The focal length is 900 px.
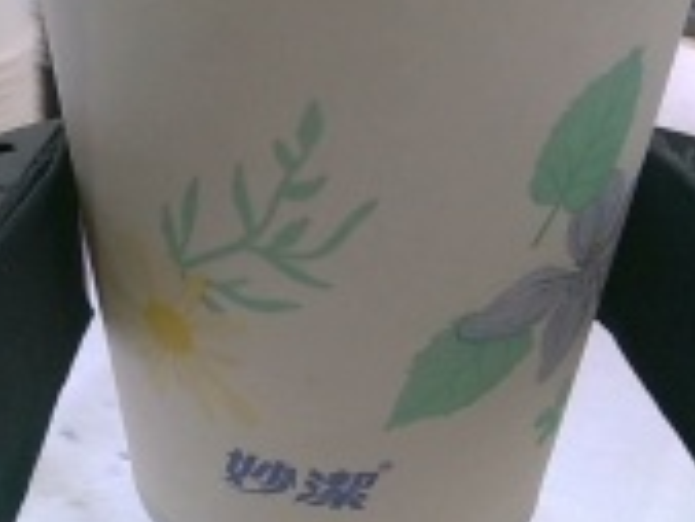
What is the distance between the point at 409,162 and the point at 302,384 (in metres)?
0.024

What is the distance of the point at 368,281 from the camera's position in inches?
2.93

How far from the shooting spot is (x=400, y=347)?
0.079 metres

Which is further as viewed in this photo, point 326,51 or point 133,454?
point 133,454

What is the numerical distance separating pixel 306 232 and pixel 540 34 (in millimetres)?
23

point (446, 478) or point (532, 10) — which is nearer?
point (532, 10)

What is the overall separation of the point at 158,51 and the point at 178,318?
26 millimetres

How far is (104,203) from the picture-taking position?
81mm

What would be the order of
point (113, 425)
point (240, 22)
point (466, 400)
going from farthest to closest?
point (113, 425) > point (466, 400) > point (240, 22)

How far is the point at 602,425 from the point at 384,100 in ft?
0.733

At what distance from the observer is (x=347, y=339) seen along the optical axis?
0.078m

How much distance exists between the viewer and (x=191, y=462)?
0.297 feet

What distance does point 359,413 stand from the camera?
3.24 inches

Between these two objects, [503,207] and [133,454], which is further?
[133,454]

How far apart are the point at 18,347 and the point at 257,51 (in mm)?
36

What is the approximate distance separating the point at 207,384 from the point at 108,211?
18 mm

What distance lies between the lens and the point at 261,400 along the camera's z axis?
0.270ft

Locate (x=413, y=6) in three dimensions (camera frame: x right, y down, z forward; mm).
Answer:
(5, -18, 61)

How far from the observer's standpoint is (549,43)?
2.59 inches

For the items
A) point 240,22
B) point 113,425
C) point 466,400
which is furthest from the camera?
point 113,425

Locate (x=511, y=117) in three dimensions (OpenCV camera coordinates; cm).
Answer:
(1.2, -1.1, 6.8)

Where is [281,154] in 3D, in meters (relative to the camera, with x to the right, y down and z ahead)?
(-0.005, -0.008, 0.068)

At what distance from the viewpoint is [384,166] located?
68 mm
